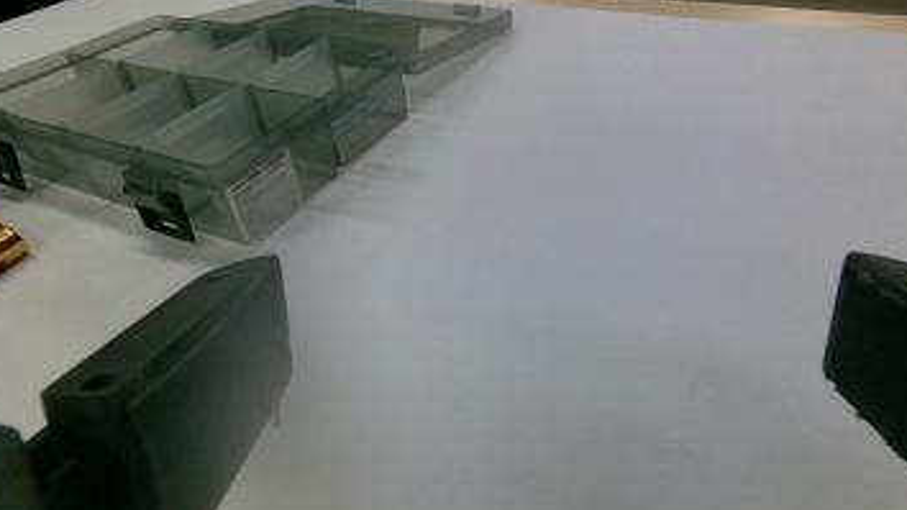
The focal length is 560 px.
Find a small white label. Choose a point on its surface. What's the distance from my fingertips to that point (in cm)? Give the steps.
Where the fingertips would meet: at (547, 270), depth ≈ 11.2 cm
Small white label: at (265, 198), depth ≈ 23.1 cm
Forward = object depth − fingertip depth = 23.1 − 11.2 = 11.9 cm
Right of the fingertips ≈ -10.8 cm
Down from the fingertips ≈ -2.3 cm
Total distance = √(forward² + right² + down²) = √(11.9² + (-10.8)² + (-2.3)²) = 16.2 cm
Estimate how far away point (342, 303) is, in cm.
20.8
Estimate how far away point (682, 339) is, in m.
0.185
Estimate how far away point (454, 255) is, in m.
0.225
